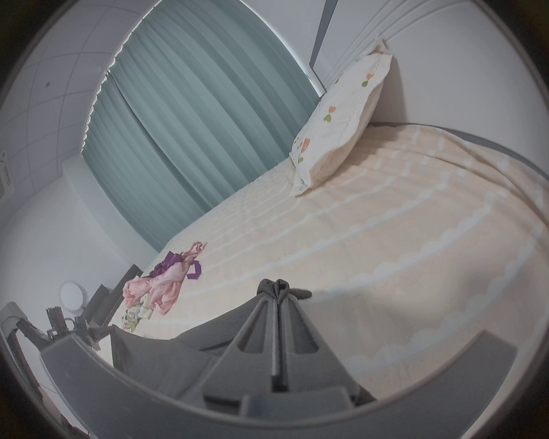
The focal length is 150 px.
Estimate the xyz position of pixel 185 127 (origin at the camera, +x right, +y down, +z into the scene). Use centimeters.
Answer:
(-85.8, -89.4, 116.9)

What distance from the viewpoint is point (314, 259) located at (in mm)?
197

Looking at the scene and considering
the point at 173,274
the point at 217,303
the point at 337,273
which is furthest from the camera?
the point at 173,274

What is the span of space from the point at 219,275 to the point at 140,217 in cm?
244.3

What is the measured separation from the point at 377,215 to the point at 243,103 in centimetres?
136.7

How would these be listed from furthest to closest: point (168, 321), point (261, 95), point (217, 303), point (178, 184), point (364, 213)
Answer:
point (178, 184) → point (261, 95) → point (168, 321) → point (217, 303) → point (364, 213)

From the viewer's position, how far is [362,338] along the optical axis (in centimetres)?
9.4

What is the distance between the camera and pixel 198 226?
999 millimetres

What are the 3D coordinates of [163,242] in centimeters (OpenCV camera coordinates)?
(-176.5, 35.9, 201.6)

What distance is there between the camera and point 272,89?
0.975 metres

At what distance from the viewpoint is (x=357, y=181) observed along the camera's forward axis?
28.1 cm

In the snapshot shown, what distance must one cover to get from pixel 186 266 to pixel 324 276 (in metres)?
0.483

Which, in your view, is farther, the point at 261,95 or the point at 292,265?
the point at 261,95

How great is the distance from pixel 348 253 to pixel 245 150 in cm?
133.9

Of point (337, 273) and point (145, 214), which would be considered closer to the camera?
point (337, 273)

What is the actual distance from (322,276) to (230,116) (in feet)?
4.679

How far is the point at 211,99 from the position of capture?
102.8cm

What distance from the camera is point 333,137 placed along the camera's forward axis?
1.005 ft

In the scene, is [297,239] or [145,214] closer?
[297,239]

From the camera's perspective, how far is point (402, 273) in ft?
0.375

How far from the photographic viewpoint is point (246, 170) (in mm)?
1374

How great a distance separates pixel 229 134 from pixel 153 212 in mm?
1533

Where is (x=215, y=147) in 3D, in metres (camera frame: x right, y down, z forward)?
(-0.553, -0.684, 1.272)
